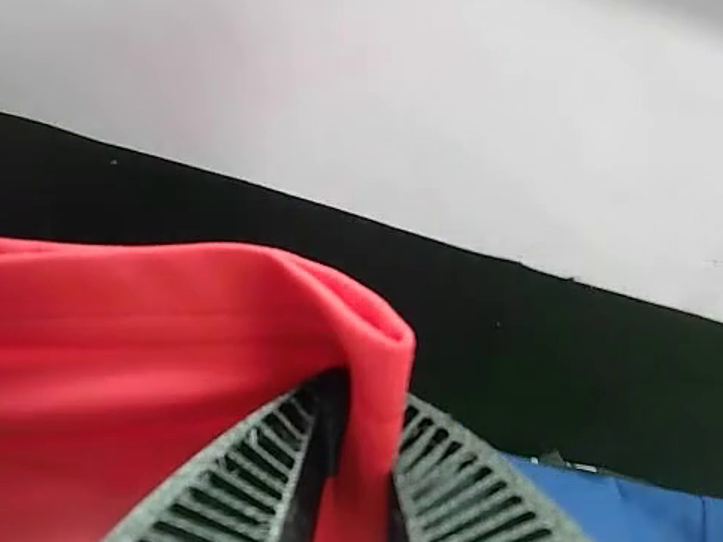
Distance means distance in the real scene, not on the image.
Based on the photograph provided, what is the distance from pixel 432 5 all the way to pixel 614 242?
0.214 metres

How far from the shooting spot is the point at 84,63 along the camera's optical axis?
451 mm

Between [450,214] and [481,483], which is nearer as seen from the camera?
[481,483]

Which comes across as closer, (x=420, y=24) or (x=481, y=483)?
(x=481, y=483)

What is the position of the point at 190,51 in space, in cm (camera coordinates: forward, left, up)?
(42.4, 10.4, 13.4)

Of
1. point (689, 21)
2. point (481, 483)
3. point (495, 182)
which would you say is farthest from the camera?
point (495, 182)

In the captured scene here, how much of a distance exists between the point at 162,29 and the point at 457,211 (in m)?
0.219

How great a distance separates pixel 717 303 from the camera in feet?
1.561

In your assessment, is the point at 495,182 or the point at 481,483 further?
the point at 495,182

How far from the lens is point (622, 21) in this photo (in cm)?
33.5

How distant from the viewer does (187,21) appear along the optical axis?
0.407m

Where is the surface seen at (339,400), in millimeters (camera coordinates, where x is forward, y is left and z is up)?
(126, 4, -24)

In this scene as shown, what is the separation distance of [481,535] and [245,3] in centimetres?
36.0

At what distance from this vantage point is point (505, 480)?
3.88 inches

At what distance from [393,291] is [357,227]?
0.188 ft

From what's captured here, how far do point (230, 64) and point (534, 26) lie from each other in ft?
0.606

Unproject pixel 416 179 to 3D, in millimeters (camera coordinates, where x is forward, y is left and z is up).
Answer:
(461, -37, 63)

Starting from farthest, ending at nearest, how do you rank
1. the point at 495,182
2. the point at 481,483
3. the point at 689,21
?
1. the point at 495,182
2. the point at 689,21
3. the point at 481,483

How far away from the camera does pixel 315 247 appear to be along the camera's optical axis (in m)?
0.465

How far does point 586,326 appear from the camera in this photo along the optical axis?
1.531ft

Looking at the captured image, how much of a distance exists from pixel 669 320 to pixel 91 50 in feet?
1.428

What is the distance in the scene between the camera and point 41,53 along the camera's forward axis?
17.82 inches

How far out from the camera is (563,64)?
36.3cm
